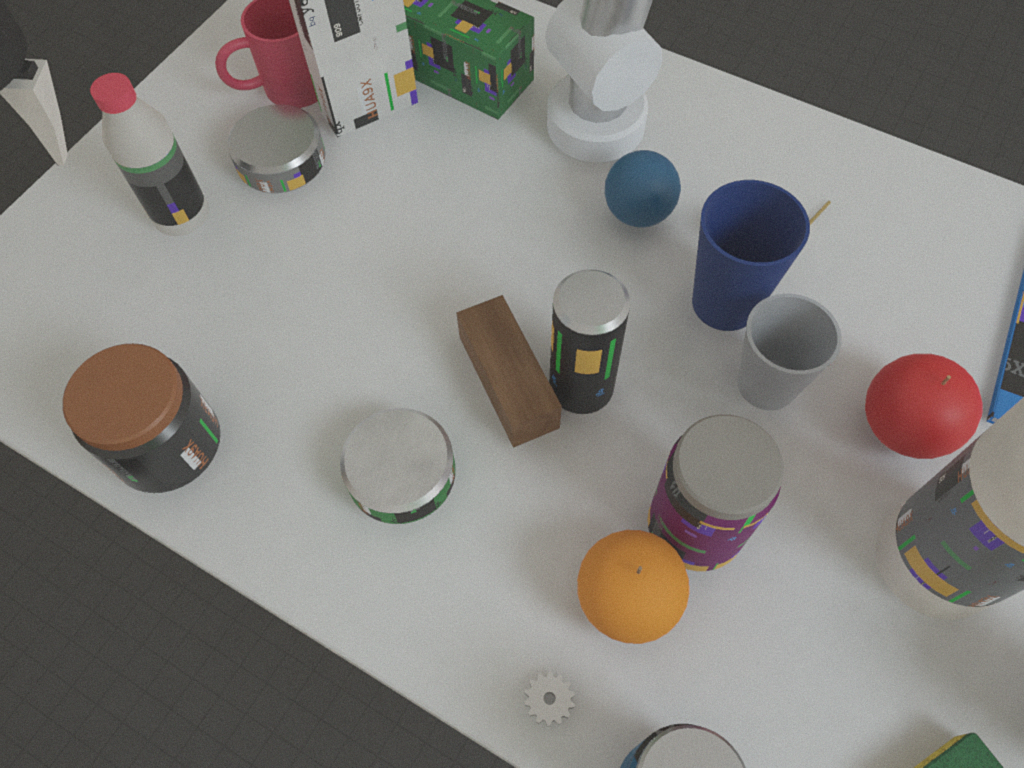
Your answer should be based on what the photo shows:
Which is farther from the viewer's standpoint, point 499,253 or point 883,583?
point 499,253

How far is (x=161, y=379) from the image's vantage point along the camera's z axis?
613 millimetres

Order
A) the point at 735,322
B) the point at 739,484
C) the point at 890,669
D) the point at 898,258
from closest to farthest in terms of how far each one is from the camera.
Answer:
1. the point at 739,484
2. the point at 890,669
3. the point at 735,322
4. the point at 898,258

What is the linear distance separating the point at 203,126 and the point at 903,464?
70.7 cm

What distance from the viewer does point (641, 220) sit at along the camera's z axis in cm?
75.0

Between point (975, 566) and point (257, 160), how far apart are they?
65.3 cm

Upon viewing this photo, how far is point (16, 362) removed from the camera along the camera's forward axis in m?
0.731

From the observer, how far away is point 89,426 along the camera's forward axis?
0.597 metres

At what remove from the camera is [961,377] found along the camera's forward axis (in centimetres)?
62.9

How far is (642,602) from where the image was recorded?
56.2 centimetres

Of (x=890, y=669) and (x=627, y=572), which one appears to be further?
(x=890, y=669)

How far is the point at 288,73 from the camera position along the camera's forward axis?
0.821 m

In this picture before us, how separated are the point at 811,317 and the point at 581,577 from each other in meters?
0.266

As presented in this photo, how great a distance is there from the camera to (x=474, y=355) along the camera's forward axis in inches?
27.33

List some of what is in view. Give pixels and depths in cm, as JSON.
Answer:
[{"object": "ball", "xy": [642, 188], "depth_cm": 73.1}, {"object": "cup", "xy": [787, 345], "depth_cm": 69.5}]

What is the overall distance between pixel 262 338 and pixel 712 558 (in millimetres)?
410

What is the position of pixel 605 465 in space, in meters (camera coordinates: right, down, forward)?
(0.073, 0.064, 0.679)

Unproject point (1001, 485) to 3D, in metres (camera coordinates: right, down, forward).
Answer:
(0.268, 0.056, 0.474)
